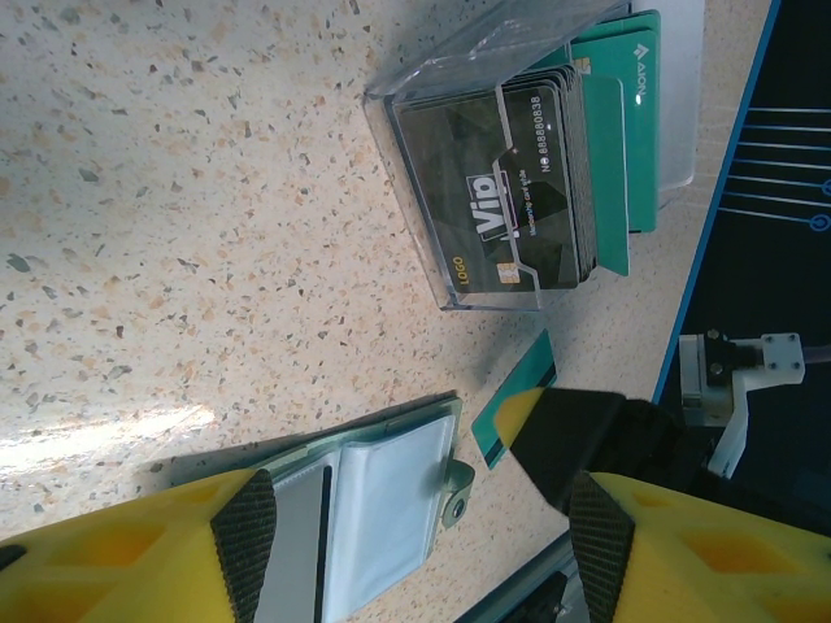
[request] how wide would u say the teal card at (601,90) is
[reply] 12 mm
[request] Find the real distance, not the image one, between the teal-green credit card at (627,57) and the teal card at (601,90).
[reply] 28 mm
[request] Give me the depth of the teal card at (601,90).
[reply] 169 mm
